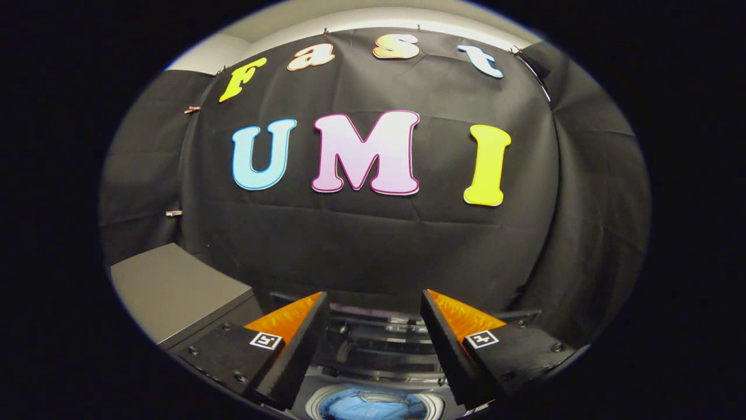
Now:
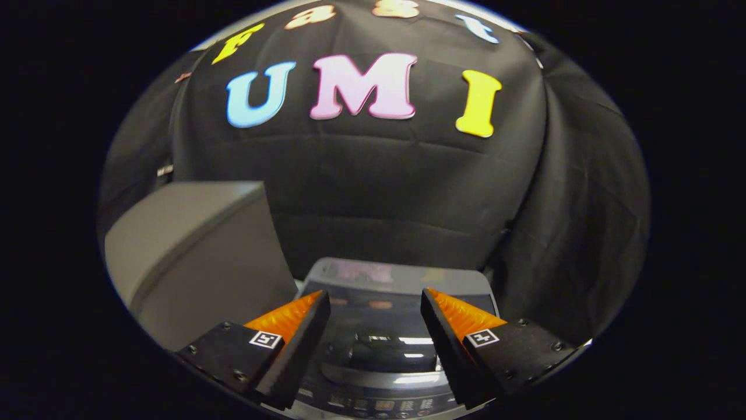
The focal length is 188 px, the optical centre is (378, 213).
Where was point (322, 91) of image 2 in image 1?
[323, 160]
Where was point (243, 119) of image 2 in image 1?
[248, 181]
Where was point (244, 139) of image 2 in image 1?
[249, 203]
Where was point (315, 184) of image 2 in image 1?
[316, 261]
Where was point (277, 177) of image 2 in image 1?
[281, 248]
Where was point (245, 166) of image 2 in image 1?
[245, 231]
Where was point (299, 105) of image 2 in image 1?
[301, 173]
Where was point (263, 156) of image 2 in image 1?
[263, 224]
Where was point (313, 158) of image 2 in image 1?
[314, 234]
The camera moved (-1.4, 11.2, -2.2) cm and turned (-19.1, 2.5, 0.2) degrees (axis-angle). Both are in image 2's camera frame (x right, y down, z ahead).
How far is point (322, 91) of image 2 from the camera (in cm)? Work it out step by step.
In image 1: (323, 160)
Lens distortion: too large to triangulate
Estimated depth: about 52.9 cm
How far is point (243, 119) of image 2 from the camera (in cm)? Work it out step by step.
In image 1: (248, 181)
Lens distortion: too large to triangulate
Estimated depth: about 54.8 cm
